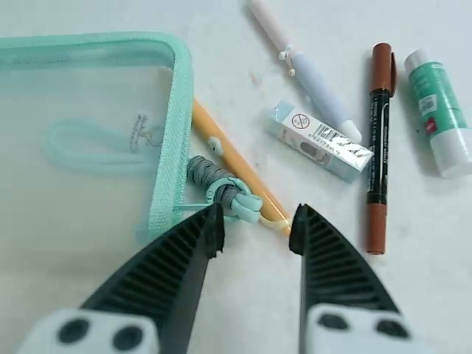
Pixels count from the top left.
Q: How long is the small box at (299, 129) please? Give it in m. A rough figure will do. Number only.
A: 0.06
